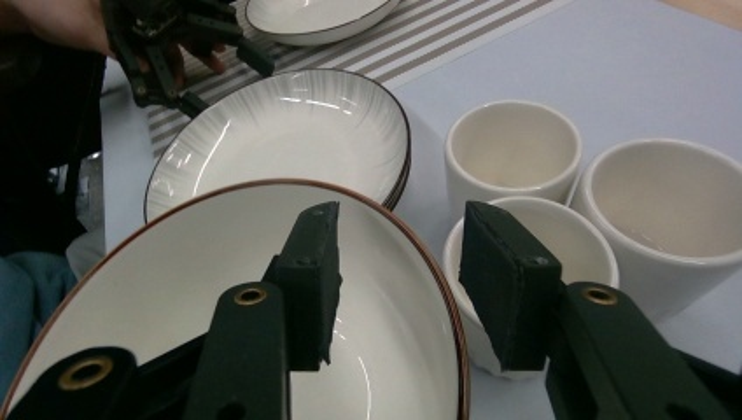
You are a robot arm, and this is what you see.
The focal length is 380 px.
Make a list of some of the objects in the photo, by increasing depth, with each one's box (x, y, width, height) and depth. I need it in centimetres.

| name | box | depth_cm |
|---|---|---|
| white ceramic cup | [443, 196, 177, 184] | 15.1 |
| white ceramic cup | [570, 138, 172, 184] | 18.1 |
| white ceramic cup | [444, 102, 137, 118] | 21.7 |
| black-rimmed white plate | [145, 70, 266, 150] | 28.7 |
| striped table runner | [147, 0, 425, 158] | 36.7 |

